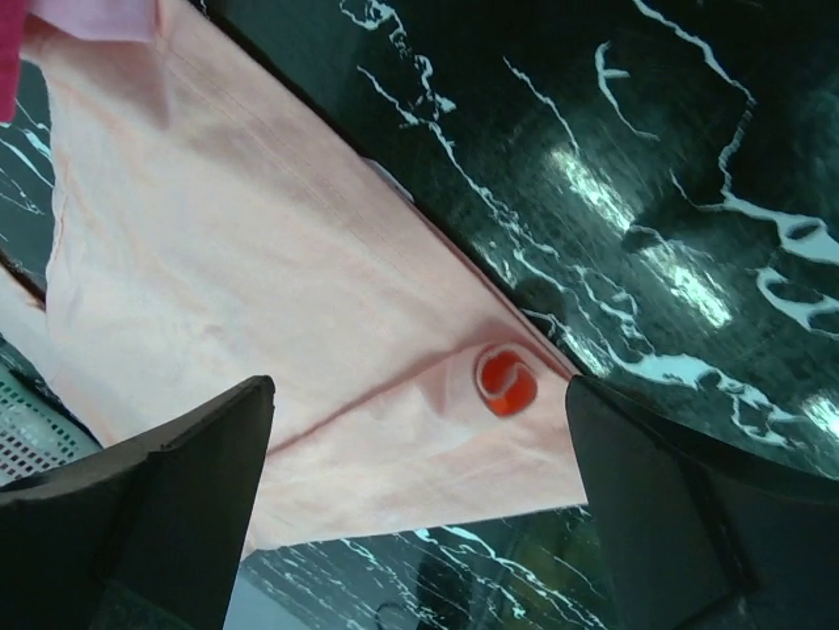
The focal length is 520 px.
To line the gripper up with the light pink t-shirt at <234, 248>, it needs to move 0.093 metres to the left.
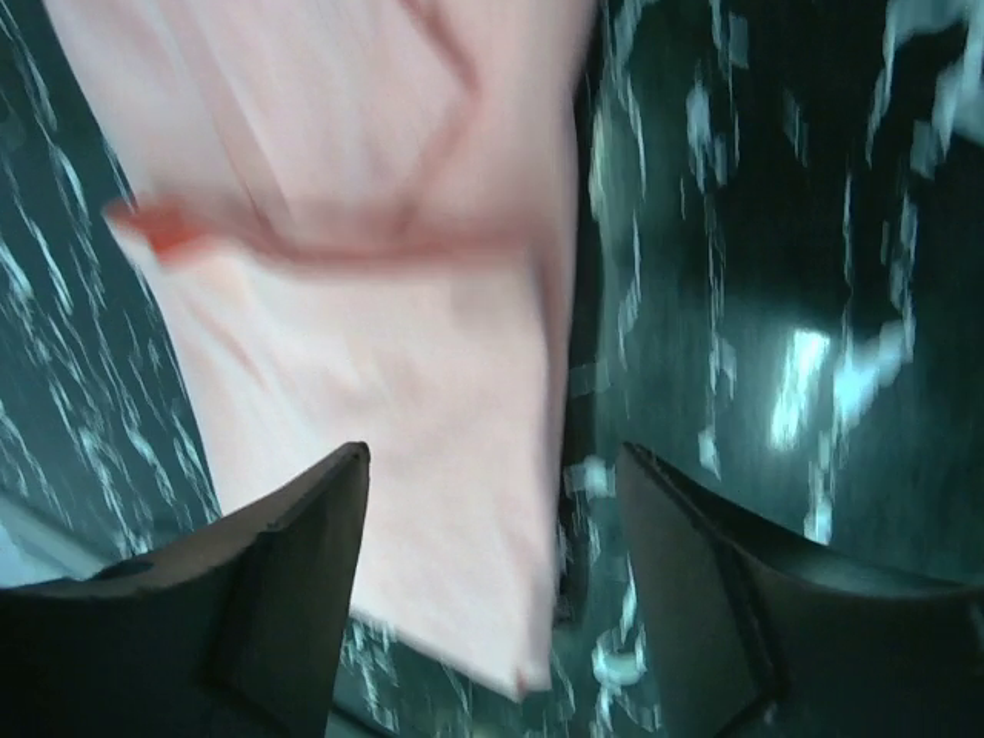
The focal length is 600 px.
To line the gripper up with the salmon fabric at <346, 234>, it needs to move 0.053 metres to the left.
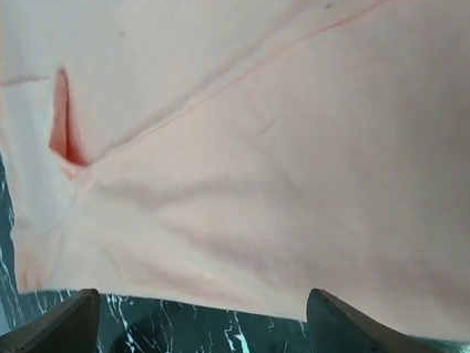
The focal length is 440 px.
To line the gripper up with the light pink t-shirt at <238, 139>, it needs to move 0.018 metres to the right.
